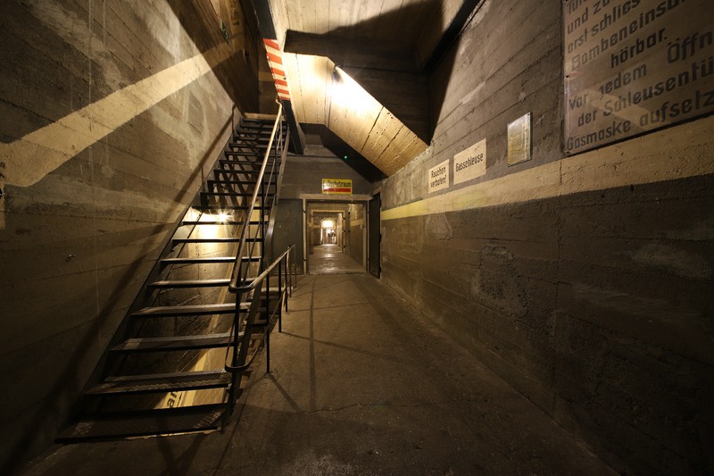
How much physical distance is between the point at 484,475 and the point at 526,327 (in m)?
1.17

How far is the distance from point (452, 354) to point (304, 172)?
620 cm

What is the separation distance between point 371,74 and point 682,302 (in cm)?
408

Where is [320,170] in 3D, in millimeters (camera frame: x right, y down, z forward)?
(-1099, -2063, 7270)

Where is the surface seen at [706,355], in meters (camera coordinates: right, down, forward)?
(1.67, 0.56, 1.14)

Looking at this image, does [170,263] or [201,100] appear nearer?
[170,263]

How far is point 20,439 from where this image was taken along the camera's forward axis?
1.51 m

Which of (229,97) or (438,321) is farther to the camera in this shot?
(229,97)

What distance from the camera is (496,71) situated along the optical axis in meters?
2.45

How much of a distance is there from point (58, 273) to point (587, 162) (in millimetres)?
3829

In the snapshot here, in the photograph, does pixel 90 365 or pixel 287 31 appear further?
pixel 287 31

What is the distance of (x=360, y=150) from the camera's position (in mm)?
5875

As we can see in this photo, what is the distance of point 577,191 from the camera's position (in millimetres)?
1678

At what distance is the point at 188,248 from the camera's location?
350cm

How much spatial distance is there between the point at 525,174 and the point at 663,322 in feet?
4.28

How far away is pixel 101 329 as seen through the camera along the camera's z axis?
2131mm

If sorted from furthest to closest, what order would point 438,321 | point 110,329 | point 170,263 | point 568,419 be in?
point 438,321 > point 170,263 > point 110,329 > point 568,419

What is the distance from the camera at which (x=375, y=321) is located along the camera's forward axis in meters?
3.79

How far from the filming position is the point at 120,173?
2.30 m

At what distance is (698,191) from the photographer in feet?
3.83

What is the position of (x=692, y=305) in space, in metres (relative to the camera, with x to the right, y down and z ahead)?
(1.67, 0.34, 1.19)

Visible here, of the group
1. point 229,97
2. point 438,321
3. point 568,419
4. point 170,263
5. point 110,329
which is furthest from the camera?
point 229,97

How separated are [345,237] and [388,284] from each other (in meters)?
8.45
